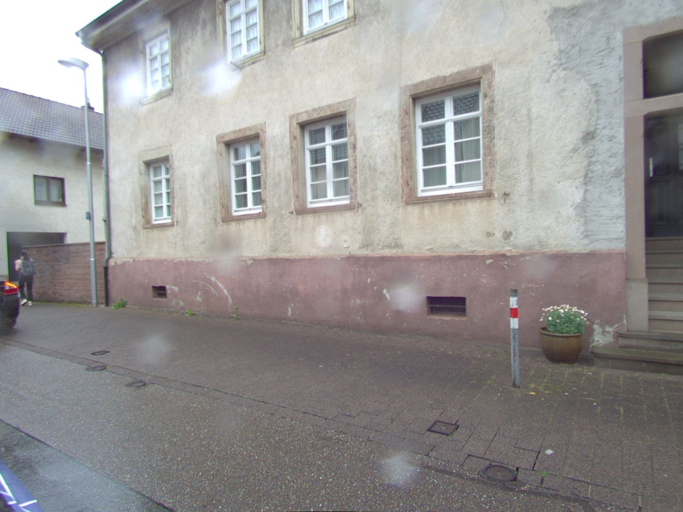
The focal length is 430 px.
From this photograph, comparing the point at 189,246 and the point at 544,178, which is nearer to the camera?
the point at 544,178

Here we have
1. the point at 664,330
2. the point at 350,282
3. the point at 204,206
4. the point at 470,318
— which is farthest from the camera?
the point at 204,206

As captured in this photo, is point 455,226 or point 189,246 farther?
point 189,246

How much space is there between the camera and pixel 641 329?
486cm

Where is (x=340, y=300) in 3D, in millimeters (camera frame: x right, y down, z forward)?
(-20, 711, 6986)

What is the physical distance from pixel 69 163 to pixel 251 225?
17.0 meters

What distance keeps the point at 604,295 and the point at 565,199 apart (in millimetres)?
1197

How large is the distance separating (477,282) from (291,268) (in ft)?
10.7

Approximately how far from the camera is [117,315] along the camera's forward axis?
9.76 metres

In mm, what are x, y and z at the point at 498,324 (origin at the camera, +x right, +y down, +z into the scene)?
(2061, 872, 5647)

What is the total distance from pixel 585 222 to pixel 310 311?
4317mm

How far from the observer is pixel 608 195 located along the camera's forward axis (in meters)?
5.01

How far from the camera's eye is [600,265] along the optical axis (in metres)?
5.02

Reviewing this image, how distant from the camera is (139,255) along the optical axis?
10.3 meters

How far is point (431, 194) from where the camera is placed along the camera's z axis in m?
6.13

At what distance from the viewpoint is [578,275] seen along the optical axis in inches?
203

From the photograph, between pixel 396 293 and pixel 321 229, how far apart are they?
5.71ft

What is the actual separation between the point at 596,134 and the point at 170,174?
8.16 m

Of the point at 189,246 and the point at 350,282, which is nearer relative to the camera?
the point at 350,282

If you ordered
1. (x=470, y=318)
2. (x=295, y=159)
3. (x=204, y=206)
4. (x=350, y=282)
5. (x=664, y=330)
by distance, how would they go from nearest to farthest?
(x=664, y=330) < (x=470, y=318) < (x=350, y=282) < (x=295, y=159) < (x=204, y=206)

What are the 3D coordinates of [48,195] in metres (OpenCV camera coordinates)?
(-13.66, -2.73, 19.45)

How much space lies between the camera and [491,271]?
5656 millimetres

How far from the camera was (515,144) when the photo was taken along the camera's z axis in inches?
218
